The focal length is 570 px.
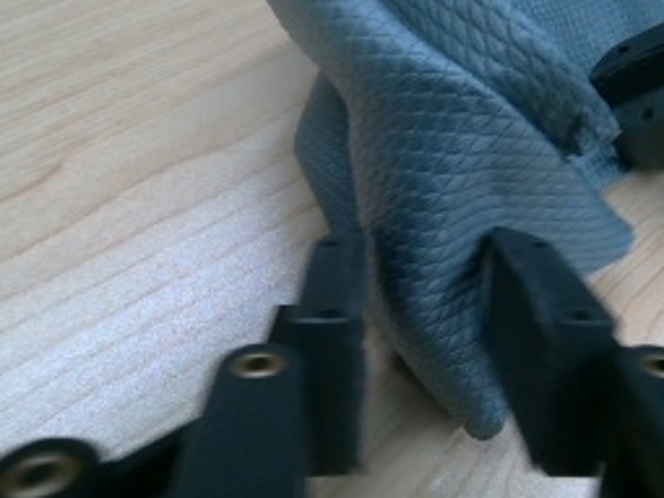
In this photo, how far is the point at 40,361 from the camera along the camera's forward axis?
122 mm

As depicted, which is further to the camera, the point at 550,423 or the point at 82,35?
the point at 82,35

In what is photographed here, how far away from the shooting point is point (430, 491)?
0.113 m

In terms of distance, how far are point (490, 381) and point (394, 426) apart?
0.097 ft

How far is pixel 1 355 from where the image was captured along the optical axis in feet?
0.400

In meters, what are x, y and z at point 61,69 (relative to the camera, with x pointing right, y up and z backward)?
(-0.074, 0.050, -0.160)

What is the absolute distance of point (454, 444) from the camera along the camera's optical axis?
118 mm

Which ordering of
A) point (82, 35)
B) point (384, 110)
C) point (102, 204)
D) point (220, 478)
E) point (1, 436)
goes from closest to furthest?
1. point (220, 478)
2. point (384, 110)
3. point (1, 436)
4. point (102, 204)
5. point (82, 35)

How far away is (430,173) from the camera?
0.091m

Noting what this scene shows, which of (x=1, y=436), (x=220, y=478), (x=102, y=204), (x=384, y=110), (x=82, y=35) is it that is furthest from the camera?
(x=82, y=35)

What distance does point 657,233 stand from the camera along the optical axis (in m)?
0.147

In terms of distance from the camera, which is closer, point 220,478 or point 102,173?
point 220,478

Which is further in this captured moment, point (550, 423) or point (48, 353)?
point (48, 353)

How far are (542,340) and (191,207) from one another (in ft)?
0.314

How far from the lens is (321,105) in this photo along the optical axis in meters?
0.128

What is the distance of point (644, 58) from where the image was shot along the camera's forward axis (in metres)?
0.146

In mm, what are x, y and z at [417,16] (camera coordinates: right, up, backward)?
(15, 41, -98)

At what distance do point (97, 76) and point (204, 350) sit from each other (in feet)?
0.282

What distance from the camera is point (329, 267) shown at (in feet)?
0.289

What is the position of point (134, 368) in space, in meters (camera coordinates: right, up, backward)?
(-0.041, -0.025, -0.122)

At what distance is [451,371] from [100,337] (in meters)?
0.076

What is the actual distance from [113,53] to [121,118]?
2.5 cm

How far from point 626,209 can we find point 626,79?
3.6cm
